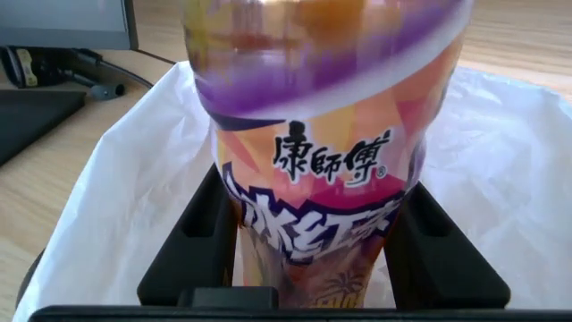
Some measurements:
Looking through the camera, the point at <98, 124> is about 370mm away.
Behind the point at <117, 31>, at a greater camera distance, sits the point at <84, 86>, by 179mm.
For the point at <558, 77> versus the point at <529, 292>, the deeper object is the point at <558, 77>.
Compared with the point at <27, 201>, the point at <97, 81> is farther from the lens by 171mm.
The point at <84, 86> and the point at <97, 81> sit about 33mm from each other.
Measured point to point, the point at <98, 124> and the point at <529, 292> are 438mm apart.
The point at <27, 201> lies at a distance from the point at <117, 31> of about 173mm.
